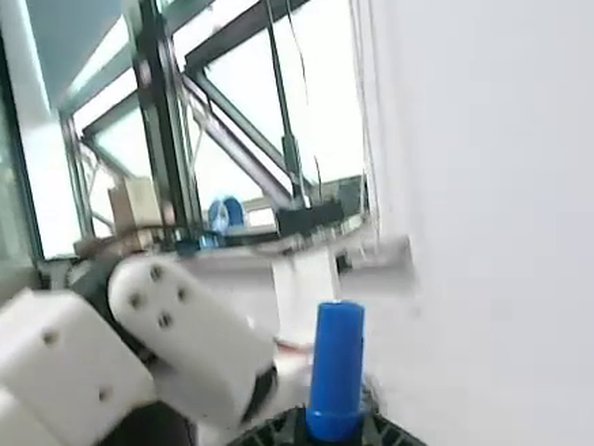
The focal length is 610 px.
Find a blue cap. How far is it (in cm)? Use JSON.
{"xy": [335, 367], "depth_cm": 12.4}
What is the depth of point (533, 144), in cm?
58.7
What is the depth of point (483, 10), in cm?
61.2
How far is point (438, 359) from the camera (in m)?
0.754
